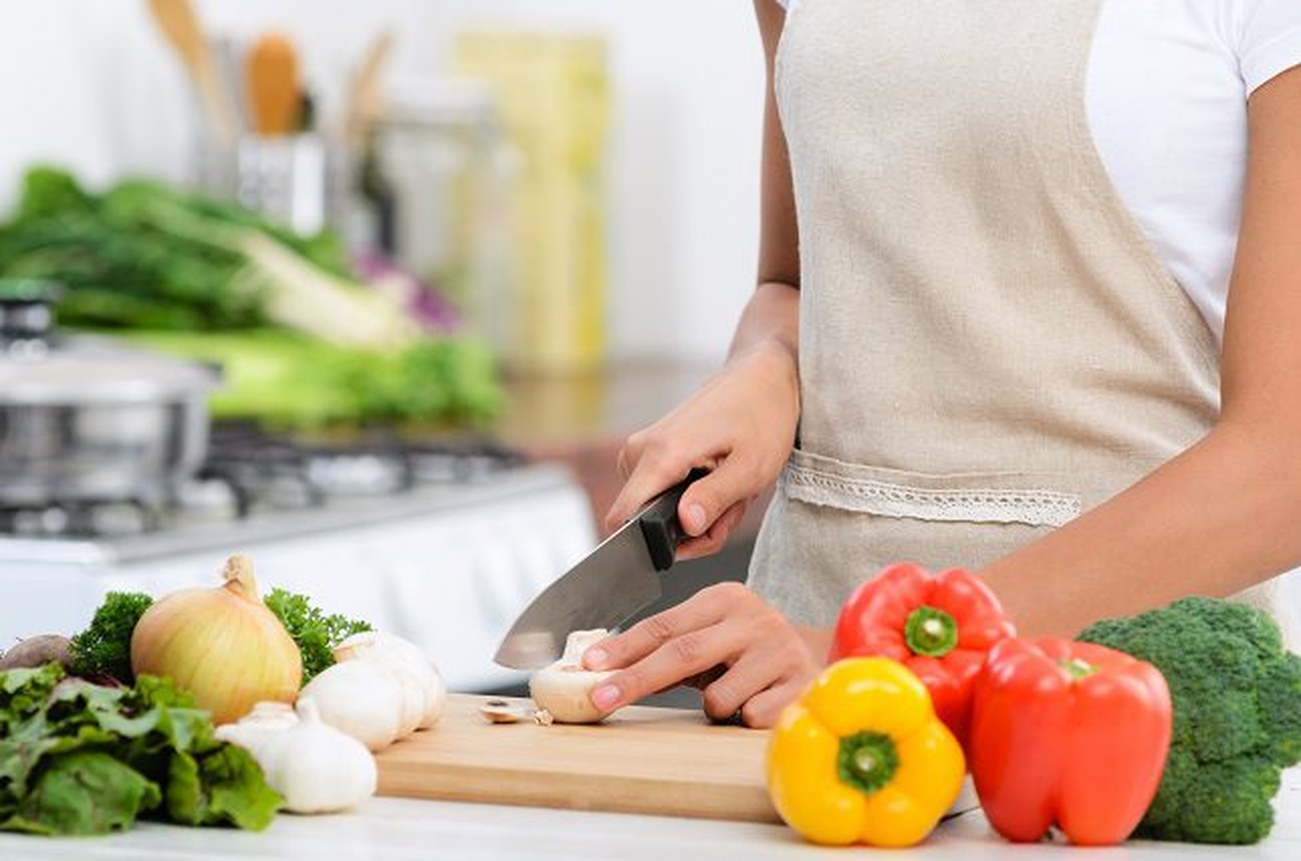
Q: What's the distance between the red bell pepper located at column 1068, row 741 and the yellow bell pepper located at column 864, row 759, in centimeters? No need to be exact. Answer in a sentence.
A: The estimated distance from the yellow bell pepper located at column 864, row 759 to the red bell pepper located at column 1068, row 741 is 9cm.
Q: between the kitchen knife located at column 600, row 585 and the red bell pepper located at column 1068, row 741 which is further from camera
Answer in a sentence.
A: Comparing how far the kitchen knife located at column 600, row 585 and the red bell pepper located at column 1068, row 741 are from the camera, the farther is the kitchen knife.
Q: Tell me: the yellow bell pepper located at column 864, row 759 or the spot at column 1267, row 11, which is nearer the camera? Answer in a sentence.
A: Between the yellow bell pepper located at column 864, row 759 and the spot at column 1267, row 11, the lens is nearest to the yellow bell pepper located at column 864, row 759.
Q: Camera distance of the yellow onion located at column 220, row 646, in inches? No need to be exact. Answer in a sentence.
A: The camera sees the yellow onion located at column 220, row 646 at a depth of 67in.
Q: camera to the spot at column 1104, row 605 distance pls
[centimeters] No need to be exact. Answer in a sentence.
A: The spot at column 1104, row 605 appears at a camera distance of 180cm.
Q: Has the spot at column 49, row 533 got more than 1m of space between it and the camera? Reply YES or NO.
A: YES
